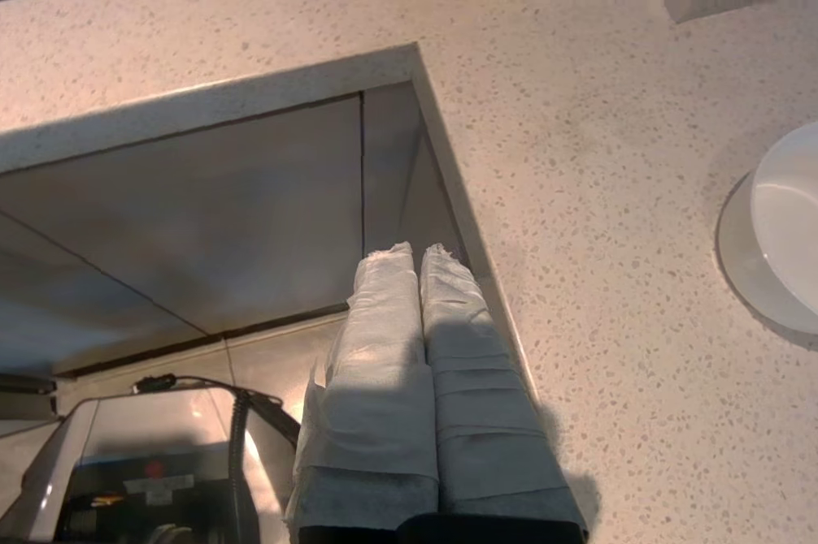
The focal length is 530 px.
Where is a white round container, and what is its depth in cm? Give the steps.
Location: (800, 224)
Edges: (799, 128), (799, 330)
Size in the image = 330 − 128 = 202 px
Physical size ≈ 10.4 cm
Distance = focal length × physical size ÷ size in the image = 530 × 10.4 ÷ 202 = 27.3 cm
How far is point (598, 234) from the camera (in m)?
0.30
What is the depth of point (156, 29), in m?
0.34
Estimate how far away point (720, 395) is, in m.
0.28
